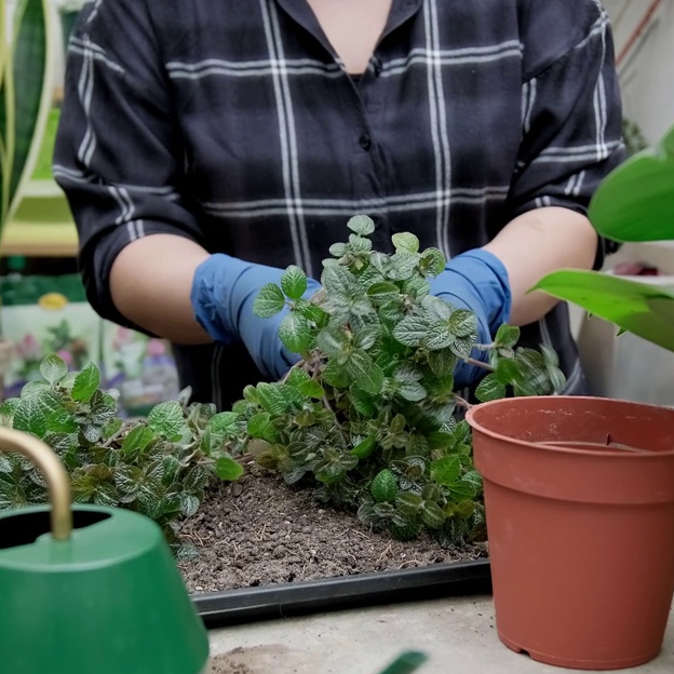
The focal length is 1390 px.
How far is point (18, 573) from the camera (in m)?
0.471
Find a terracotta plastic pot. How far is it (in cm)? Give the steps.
Position in the image: (587, 522)
Edge pixels: (580, 666), (594, 398)
Apparent span = √((594 - 580)² + (666 - 398)²) = 268 px
True span ≈ 13.0 cm
Depth = focal length × true span / apparent span = 1390 × 13.0 / 268 = 67.4 cm
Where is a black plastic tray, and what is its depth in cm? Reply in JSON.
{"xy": [217, 607], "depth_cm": 70.8}
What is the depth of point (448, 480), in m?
0.787
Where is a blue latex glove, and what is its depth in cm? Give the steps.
Position in the image: (475, 297)
Edge pixels: (474, 248), (475, 382)
Apparent span = √((475 - 474)² + (382 - 248)²) = 134 px
True span ≈ 9.5 cm
Depth = focal length × true span / apparent span = 1390 × 9.5 / 134 = 98.5 cm
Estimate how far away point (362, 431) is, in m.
0.836
